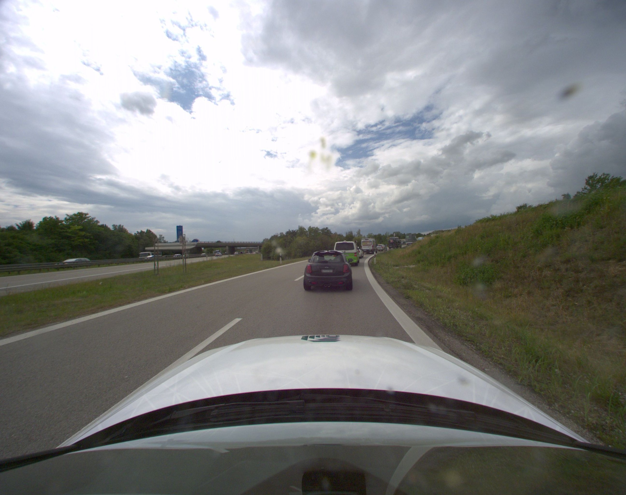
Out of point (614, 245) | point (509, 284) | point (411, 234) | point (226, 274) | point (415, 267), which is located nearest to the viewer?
point (614, 245)

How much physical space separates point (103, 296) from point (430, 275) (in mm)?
14195

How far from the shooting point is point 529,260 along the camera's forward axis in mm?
8377

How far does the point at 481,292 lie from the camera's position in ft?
26.7

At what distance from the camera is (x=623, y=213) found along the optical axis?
695 centimetres

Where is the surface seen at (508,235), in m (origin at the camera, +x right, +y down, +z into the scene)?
(8.93, -0.50, 10.94)

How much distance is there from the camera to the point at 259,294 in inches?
307

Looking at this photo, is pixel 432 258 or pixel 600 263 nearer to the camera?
pixel 600 263

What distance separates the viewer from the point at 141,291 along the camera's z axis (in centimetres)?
937

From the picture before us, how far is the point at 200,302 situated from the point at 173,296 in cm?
150

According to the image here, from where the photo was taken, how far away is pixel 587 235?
24.1 feet

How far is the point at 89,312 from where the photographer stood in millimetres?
5716

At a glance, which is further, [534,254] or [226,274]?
[226,274]

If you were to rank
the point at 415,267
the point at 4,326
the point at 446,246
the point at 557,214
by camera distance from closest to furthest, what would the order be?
the point at 4,326 < the point at 557,214 < the point at 415,267 < the point at 446,246

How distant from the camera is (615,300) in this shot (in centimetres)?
492

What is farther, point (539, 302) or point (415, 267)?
point (415, 267)

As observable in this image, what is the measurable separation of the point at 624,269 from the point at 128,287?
16311mm

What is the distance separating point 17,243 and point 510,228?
225ft

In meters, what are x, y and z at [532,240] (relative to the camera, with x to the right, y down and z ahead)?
(8.10, -0.20, 8.84)

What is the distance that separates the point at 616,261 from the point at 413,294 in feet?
16.0

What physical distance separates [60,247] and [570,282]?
244 ft

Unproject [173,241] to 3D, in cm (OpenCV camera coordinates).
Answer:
(-1022, -35, 1666)

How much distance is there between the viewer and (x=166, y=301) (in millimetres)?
6776
